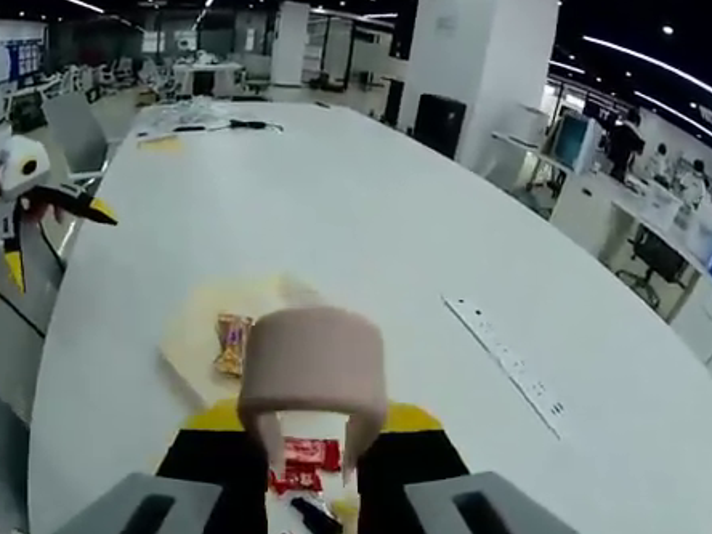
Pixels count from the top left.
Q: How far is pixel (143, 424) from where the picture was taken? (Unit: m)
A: 0.26 m
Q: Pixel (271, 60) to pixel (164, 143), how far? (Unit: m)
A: 6.31 m
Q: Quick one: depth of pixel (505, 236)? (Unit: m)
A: 0.78 m
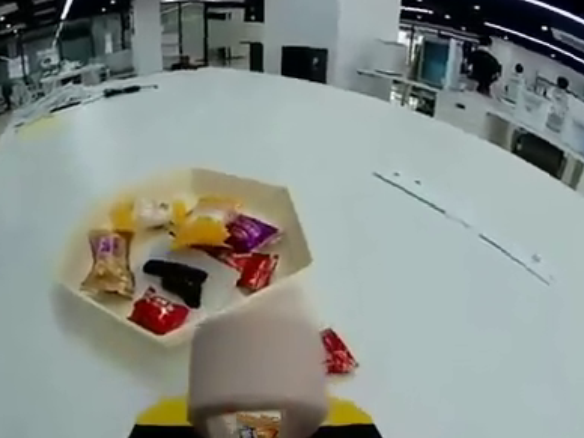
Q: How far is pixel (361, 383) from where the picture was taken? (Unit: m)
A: 0.18 m
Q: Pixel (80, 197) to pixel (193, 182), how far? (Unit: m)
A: 0.16 m
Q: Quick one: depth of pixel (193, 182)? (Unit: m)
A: 0.34 m
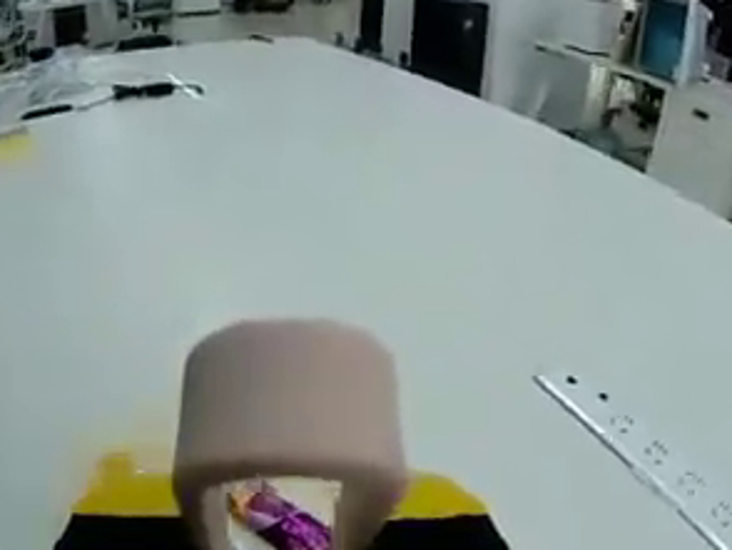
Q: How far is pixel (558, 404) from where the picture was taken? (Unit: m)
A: 0.43 m
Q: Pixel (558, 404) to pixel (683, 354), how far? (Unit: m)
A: 0.18 m
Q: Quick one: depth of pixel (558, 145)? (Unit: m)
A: 0.99 m
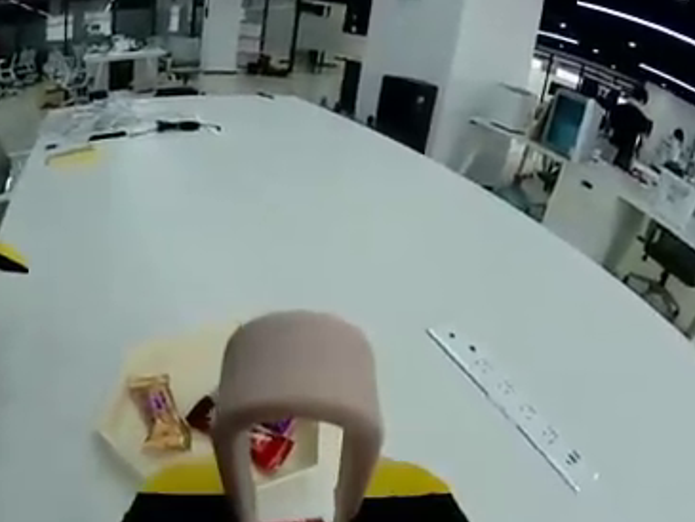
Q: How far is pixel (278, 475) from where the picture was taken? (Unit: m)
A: 0.30 m
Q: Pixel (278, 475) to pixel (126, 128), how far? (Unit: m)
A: 1.16 m
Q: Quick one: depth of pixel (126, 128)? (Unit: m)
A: 1.08 m
